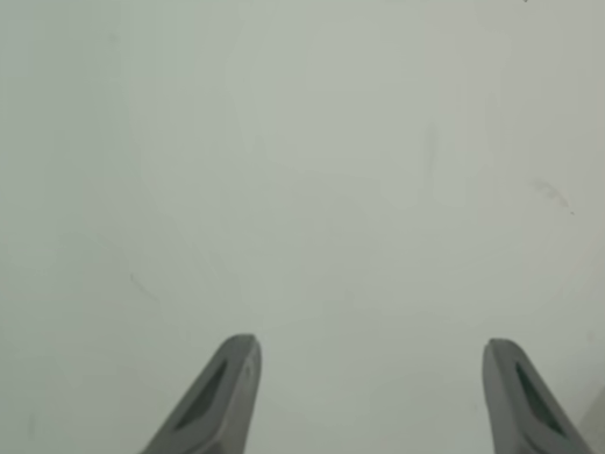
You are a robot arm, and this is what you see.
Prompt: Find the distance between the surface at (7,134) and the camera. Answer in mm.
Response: about 581 millimeters

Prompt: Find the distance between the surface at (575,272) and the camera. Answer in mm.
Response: about 516 millimeters

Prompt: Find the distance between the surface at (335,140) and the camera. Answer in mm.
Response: about 518 millimeters

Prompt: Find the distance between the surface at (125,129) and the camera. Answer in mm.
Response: about 554 millimeters

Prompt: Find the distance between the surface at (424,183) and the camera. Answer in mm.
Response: about 515 millimeters

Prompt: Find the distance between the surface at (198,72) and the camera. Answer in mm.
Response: about 522 millimeters

